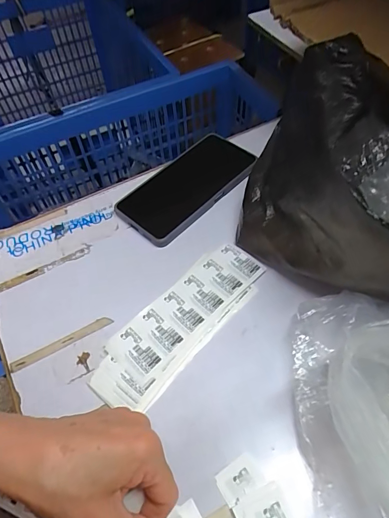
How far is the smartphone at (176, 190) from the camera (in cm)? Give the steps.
Edge pixels: (134, 229), (236, 145)
Physical span parallel to the image plane ≈ 15.2 cm
Span in the image = √((236 − 134)² + (229 − 145)²) = 132 px
Focal length ≈ 370 px
Depth = focal length × physical span / span in the image = 370 × 15.2 / 132 = 42.6 cm
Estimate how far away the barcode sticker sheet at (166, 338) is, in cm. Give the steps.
Edge pixels: (242, 251), (104, 402)
Physical span parallel to the image plane ≈ 18.4 cm
Span in the image = √((242 − 104)² + (402 − 251)²) = 205 px
Depth = focal length × physical span / span in the image = 370 × 18.4 / 205 = 33.2 cm
